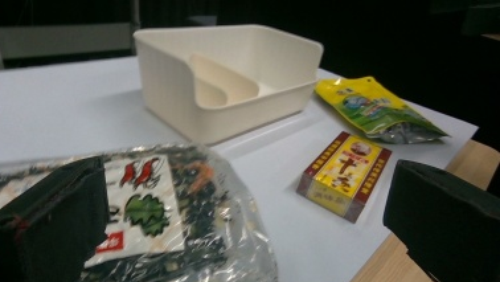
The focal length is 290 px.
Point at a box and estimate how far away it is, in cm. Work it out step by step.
Position in the image: (341, 175)
Edge pixels: (317, 157), (373, 187)
Size in the image = √((373 - 317)² + (187 - 157)²) = 64 px
Real size ≈ 5.7 cm
Depth = focal length · real size / size in the image = 290 · 5.7 / 64 = 25.8 cm
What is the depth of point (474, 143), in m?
0.454
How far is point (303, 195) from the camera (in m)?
0.272
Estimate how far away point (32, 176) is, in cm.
22.1
